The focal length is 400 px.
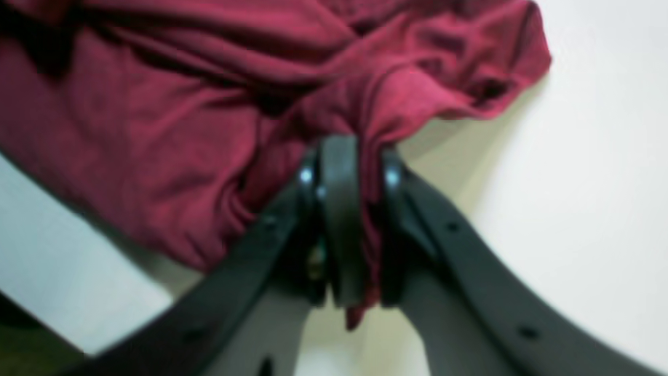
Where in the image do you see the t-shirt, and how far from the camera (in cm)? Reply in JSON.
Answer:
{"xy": [188, 79], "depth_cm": 19.3}

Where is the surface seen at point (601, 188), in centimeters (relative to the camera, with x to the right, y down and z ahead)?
(14.3, 0.0, 20.2)

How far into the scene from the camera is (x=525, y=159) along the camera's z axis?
0.206 m

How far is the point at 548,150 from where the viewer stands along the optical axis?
206 mm

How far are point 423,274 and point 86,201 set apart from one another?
174 mm

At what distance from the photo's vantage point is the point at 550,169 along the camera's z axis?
0.205 meters

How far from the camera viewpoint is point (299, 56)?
186mm

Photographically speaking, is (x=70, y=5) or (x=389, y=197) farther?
(x=70, y=5)

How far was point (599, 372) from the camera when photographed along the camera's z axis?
0.153 feet

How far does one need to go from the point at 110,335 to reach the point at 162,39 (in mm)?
147

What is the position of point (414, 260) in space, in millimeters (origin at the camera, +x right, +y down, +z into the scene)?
(18, 16, 88)

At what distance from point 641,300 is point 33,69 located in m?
0.324

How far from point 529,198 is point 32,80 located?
252mm

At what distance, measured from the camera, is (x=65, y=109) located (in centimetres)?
19.7

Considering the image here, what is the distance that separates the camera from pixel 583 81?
0.685ft

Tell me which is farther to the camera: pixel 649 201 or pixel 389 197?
pixel 649 201

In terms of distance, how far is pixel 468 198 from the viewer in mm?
205
